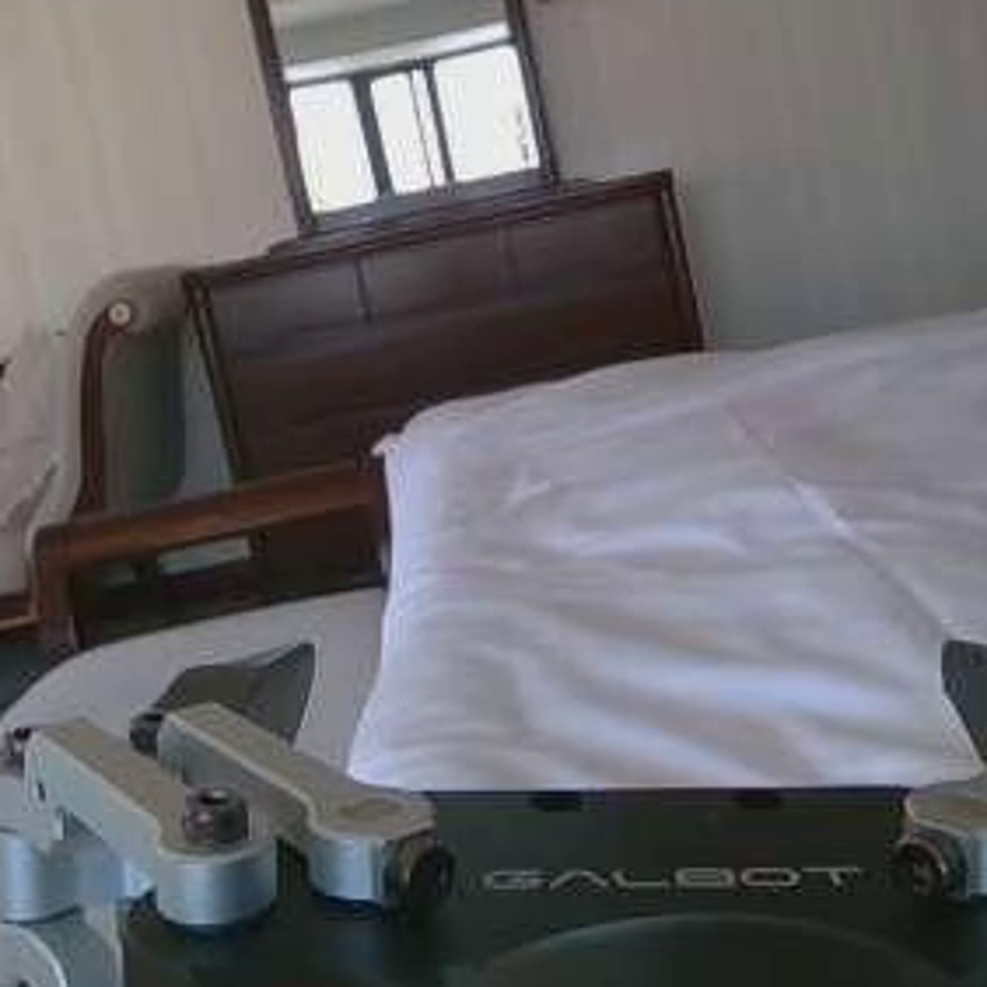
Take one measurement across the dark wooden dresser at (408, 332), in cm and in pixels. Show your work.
Physical size ≈ 112.9 cm
Edge pixels: (210, 375), (686, 273)
Size in pixels = √((686 - 210)² + (375 - 273)²) = 487 px
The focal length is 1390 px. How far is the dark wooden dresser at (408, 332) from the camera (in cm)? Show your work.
Depth = focal length × physical size / size in pixels = 1390 × 112.9 / 487 = 322.2 cm
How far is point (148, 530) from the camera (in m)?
1.73
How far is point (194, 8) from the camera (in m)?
3.59
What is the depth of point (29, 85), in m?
3.58
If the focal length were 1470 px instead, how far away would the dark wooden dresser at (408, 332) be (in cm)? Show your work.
Depth = focal length × physical size / size in pixels = 1470 × 112.9 / 487 = 340.8 cm
